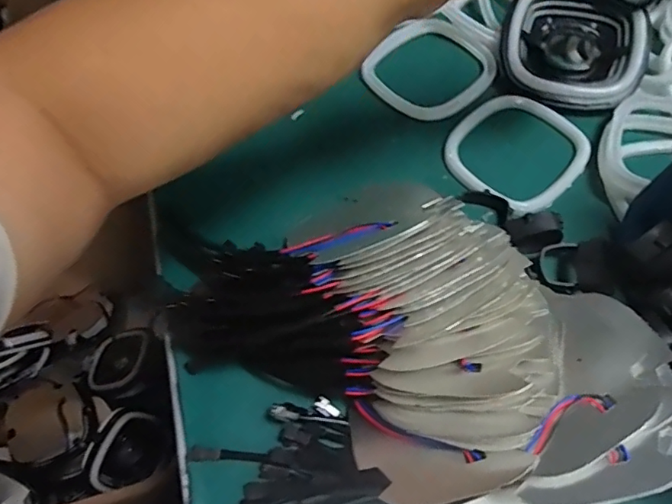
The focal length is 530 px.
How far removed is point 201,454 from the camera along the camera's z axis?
369 millimetres

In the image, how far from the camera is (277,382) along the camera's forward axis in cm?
39.2

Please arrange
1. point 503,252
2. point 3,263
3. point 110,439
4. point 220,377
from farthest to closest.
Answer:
point 110,439, point 220,377, point 503,252, point 3,263

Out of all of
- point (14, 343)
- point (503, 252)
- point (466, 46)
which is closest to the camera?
point (503, 252)

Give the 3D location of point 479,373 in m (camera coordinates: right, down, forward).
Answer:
(0.092, 0.077, 0.333)

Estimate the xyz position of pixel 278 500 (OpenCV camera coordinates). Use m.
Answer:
(-0.038, 0.167, 0.351)

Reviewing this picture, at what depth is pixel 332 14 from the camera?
0.293 m

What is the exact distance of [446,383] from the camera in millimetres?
336

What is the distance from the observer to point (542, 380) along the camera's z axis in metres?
0.331

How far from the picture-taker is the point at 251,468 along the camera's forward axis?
36.8 centimetres

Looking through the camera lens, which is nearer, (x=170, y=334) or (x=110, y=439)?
(x=170, y=334)

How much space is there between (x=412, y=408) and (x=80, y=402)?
30.10 inches

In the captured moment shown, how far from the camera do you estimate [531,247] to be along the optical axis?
43.6cm

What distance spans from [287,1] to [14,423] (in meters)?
0.860

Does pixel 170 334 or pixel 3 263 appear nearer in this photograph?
pixel 3 263

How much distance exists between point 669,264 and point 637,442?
150 mm

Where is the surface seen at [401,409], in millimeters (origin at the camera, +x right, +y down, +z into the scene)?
(43, 103, 341)

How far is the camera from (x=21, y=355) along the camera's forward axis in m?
1.034

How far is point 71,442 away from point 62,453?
0.81 inches

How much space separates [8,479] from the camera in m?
0.829

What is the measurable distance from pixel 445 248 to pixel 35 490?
82.9 centimetres

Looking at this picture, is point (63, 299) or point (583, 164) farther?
point (63, 299)

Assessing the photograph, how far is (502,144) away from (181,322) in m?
0.337
